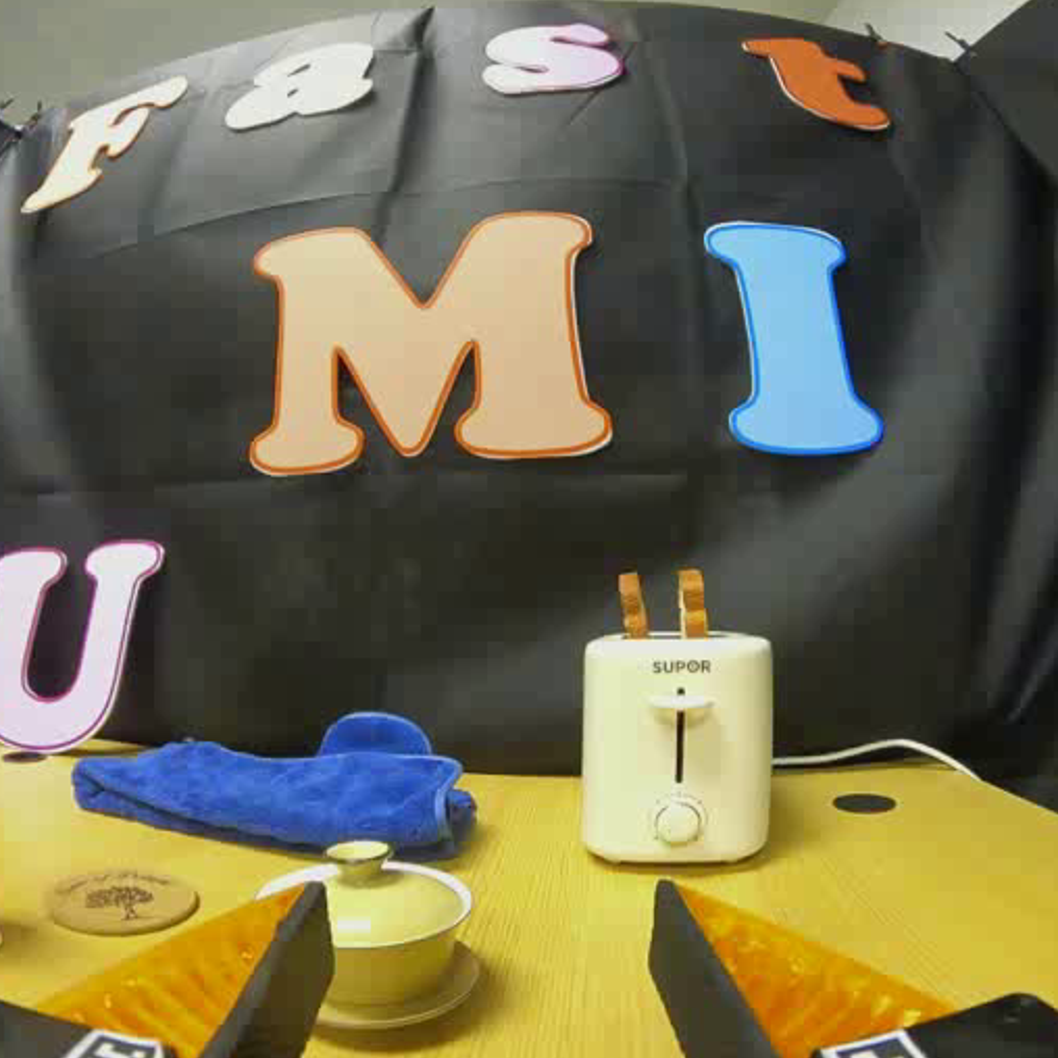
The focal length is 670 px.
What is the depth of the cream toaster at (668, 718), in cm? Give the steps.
Actual size: about 12.6 cm
Edge pixels: (582, 718), (773, 718)
Size in the image = 773 - 582 = 191 px
Distance from the camera = focal length * actual size / size in the image = 670 * 12.6 / 191 = 44.2 cm
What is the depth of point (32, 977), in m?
0.21
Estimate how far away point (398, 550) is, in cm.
68.9
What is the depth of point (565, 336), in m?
0.65
